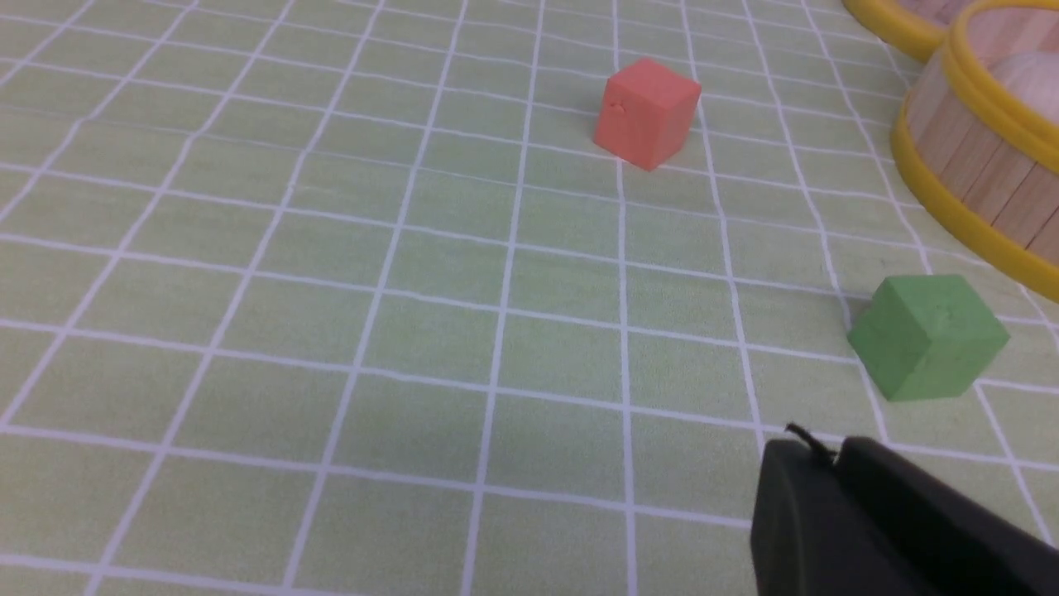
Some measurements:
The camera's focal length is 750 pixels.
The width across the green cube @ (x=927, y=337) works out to 4.9 cm.
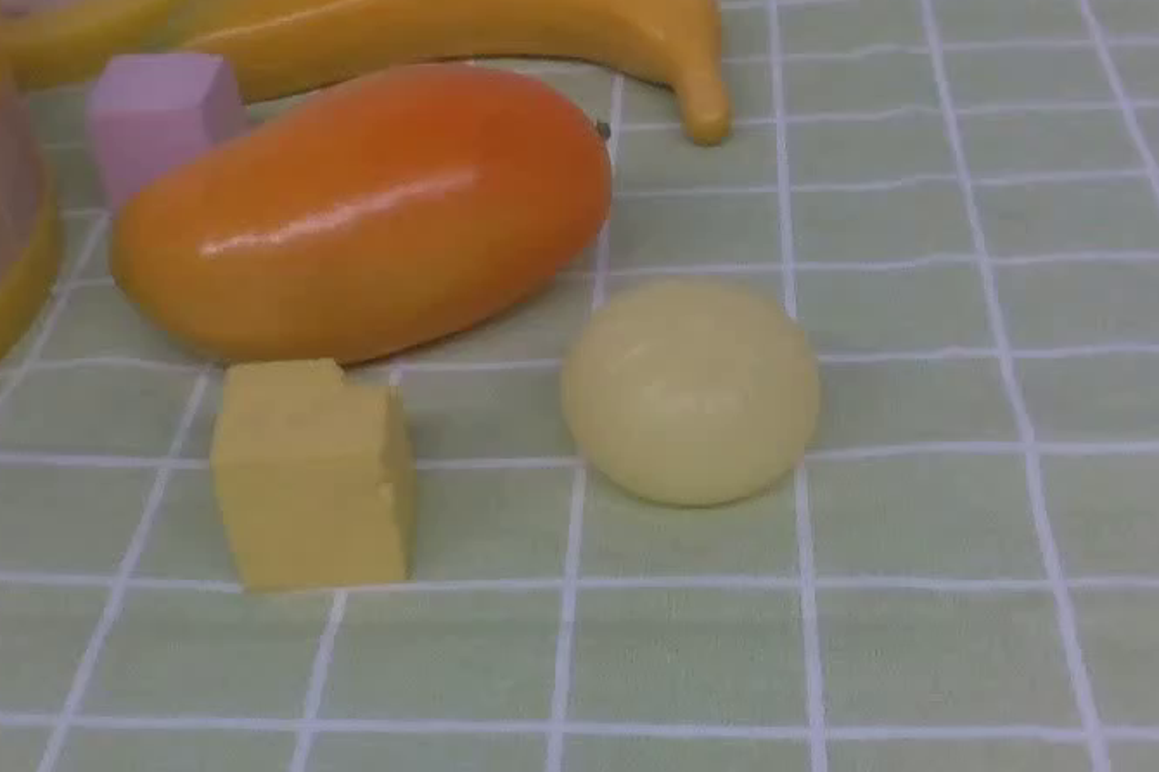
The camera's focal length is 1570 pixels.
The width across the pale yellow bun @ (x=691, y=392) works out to 5.4 cm.
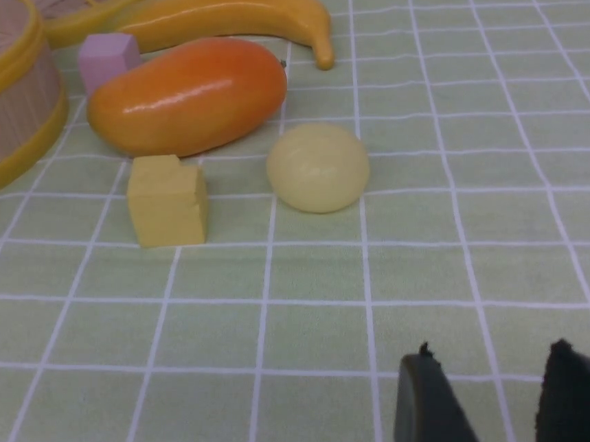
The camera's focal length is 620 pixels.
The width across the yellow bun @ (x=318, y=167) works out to 5.4 cm.
